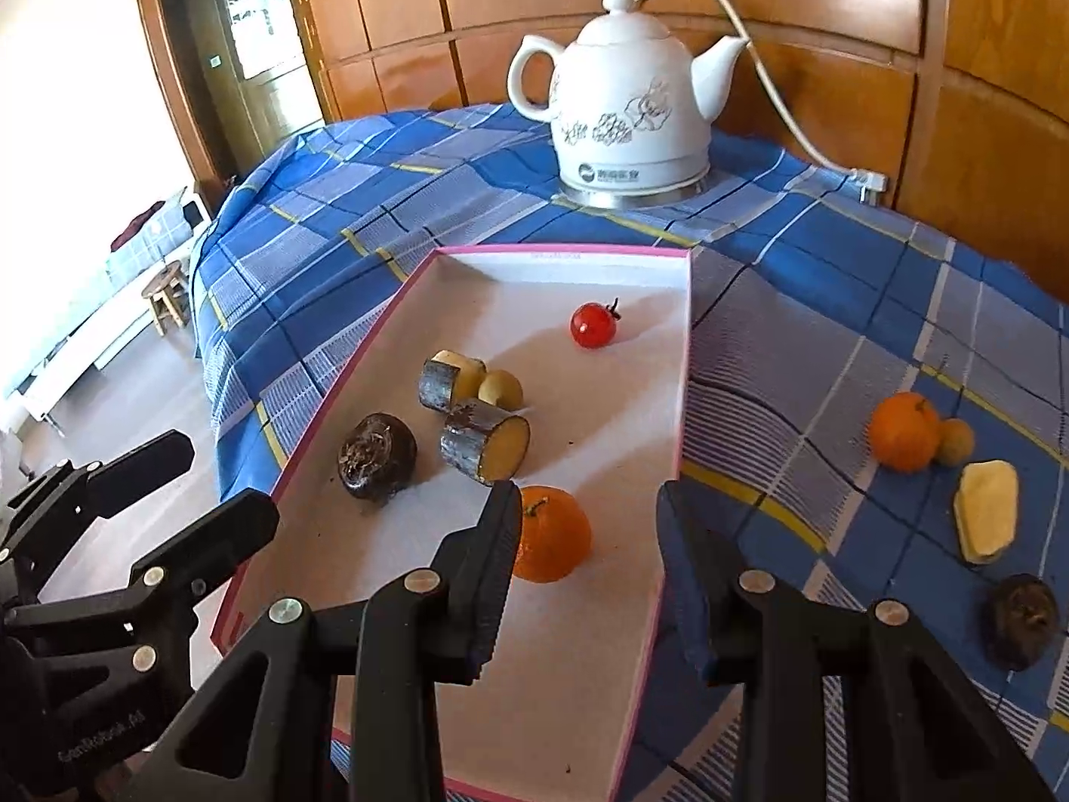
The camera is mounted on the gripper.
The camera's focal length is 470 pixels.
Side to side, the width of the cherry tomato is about 26 millimeters.
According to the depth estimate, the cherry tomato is 259 millimeters from the camera.
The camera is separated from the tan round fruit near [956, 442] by 184 millimeters.
